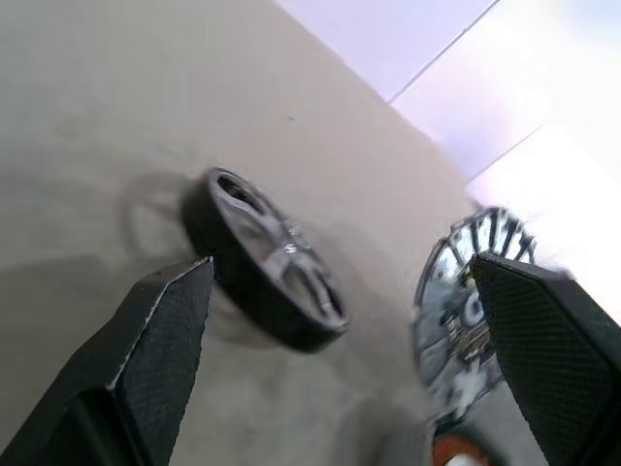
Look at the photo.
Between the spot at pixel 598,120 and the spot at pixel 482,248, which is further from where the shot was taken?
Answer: The spot at pixel 598,120.
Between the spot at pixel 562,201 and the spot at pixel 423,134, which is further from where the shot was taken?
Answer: The spot at pixel 562,201.
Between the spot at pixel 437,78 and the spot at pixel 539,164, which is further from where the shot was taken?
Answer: The spot at pixel 539,164.
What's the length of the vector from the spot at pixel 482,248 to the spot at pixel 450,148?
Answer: ~27.7 inches.
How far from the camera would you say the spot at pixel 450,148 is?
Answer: ~31.5 inches.
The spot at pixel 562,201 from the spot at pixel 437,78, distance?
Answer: ~23.8 inches.
